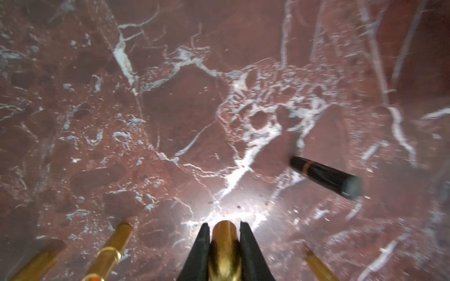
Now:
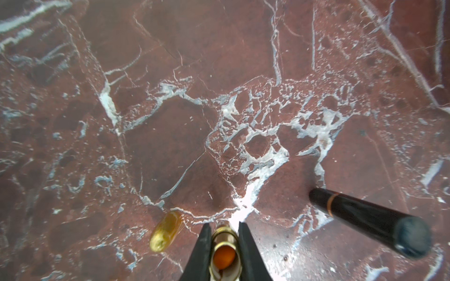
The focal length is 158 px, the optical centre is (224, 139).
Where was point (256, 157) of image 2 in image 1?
[256, 129]
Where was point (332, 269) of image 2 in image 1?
[296, 210]
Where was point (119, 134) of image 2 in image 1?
[136, 94]
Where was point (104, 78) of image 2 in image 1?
[118, 31]
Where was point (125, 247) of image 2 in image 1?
[143, 193]
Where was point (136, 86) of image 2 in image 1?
[154, 48]
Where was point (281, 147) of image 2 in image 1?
[276, 123]
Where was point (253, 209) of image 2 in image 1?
[249, 169]
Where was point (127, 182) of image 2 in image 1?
[145, 139]
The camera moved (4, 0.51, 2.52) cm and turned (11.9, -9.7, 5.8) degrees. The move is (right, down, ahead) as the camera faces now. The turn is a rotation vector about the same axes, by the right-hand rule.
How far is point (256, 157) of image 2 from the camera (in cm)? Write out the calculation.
In image 1: (256, 129)
Lens distortion: small
With the camera's turn undone = (256, 129) rotated by (-11.9, 9.7, -5.8) degrees = (286, 158)
Shift in x = 286 − 256 = 30 px
Pixels from centre = 286 − 224 = 62 px
Depth = (focal length × move right − pixels from centre × move ahead) / shift = (158 × 4 − 62 × 2.52) / 30 = (632 − 156.24) / 30 = 475.76 / 30 = 15.9 cm
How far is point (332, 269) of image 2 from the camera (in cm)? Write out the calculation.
In image 1: (296, 210)
Lens distortion: small, but non-square pixels can throw off triangulation
Depth ≈ 15.1 cm
